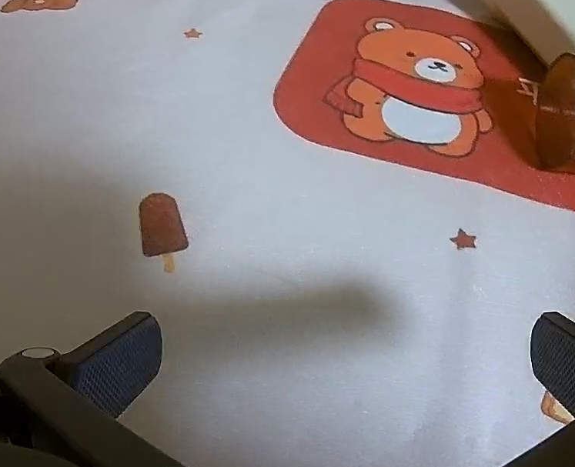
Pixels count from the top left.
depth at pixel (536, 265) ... 25.5 cm.
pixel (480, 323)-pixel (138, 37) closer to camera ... Pixel (480, 323).
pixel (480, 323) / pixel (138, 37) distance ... 27.2 cm.
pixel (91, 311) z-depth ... 22.8 cm.
